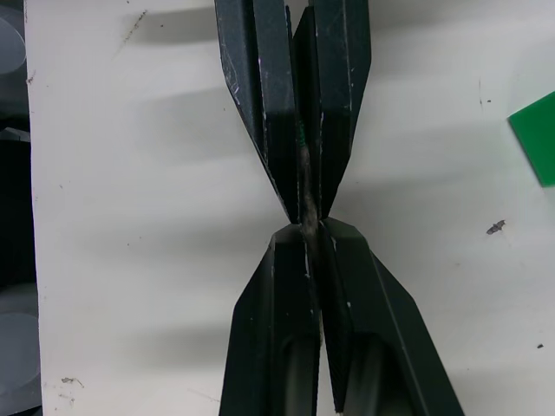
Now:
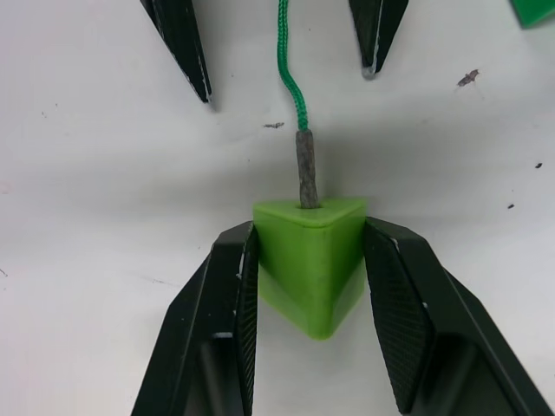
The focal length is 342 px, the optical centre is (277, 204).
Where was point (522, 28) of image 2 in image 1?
[541, 186]
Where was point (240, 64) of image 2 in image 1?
hidden
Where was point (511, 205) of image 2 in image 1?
[540, 344]
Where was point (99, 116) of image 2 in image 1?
[175, 249]
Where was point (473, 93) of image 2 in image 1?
[501, 240]
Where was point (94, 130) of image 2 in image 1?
[170, 261]
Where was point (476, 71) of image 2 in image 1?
[503, 221]
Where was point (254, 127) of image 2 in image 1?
hidden
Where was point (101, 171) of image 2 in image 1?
[174, 297]
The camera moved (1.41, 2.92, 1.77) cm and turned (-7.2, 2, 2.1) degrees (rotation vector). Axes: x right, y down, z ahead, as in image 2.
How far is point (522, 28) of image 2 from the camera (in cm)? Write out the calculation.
Match in image 1: (541, 186)
Lens distortion: small
Without the rotation = (541, 186) rotated by (7.2, -2, -2.1) degrees = (525, 134)
Parallax in y = 134 - 28 = 106 px
Pixels from centre = 134 - 204 = -70 px
Depth = (focal length · move down - pixels from centre · move ahead) / parallax = (342 · 2.92 - (-70) · 1.77) / 106 = (998.64 - (-123.9)) / 106 = 1122.54 / 106 = 10.6 cm
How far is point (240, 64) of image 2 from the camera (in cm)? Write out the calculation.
Match in image 1: hidden, so can't triangulate
Estimated depth ≈ 10.2 cm
